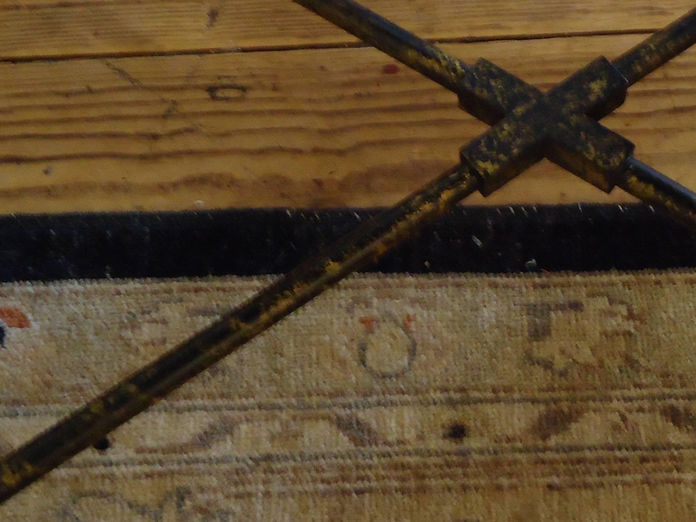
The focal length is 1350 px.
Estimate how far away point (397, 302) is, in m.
0.615
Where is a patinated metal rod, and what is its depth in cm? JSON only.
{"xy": [182, 361], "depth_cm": 48.3}
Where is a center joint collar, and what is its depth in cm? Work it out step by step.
Location: (545, 124)
Edge pixels: (460, 104), (630, 142)
Apparent size = sqrt((630 - 460)^2 + (142 - 104)^2) = 174 px
Physical size ≈ 6.8 cm
Distance = focal length * physical size / apparent size = 1350 * 6.8 / 174 = 52.8 cm
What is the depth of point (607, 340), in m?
0.608
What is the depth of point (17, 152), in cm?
64.5
